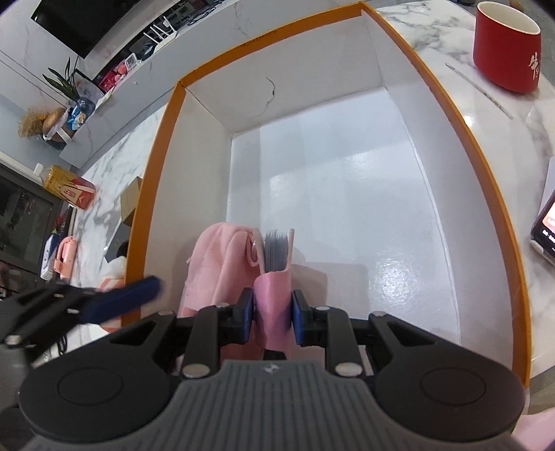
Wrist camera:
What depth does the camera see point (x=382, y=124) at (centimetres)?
22.4 cm.
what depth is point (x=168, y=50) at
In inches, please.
34.1 in.
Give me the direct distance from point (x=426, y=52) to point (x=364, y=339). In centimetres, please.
34.7 cm.
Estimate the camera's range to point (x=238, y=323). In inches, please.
3.7 in.
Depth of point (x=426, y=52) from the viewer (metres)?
0.228 m.
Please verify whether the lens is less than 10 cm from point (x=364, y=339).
Yes.
